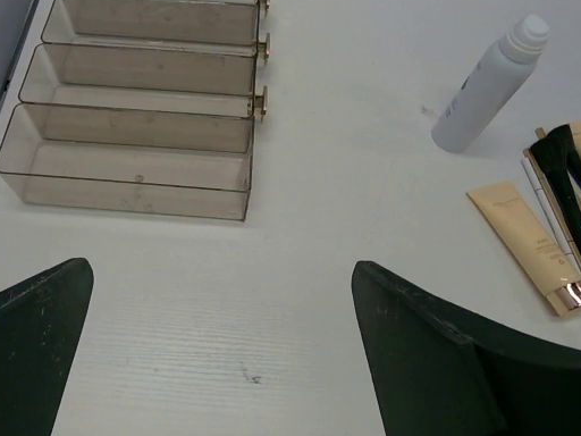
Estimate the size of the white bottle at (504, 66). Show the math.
Actual size ≈ 15.0 cm
Opposite edges: (438, 144), (544, 21)
Size in the image = √((544 - 438)² + (144 - 21)²) = 162 px
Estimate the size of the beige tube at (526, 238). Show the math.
Actual size ≈ 14.1 cm
Opposite edges: (487, 186), (579, 309)
Size in the image = √((579 - 487)² + (309 - 186)²) = 154 px
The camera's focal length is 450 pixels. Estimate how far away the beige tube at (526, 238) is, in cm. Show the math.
Distance from the camera = focal length · actual size / size in the image = 450 · 14.1 / 154 = 41.2 cm
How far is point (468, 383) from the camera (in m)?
0.076
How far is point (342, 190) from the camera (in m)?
0.455
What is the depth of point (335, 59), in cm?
53.4
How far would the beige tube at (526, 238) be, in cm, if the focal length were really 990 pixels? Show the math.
Distance from the camera = focal length · actual size / size in the image = 990 · 14.1 / 154 = 90.6 cm
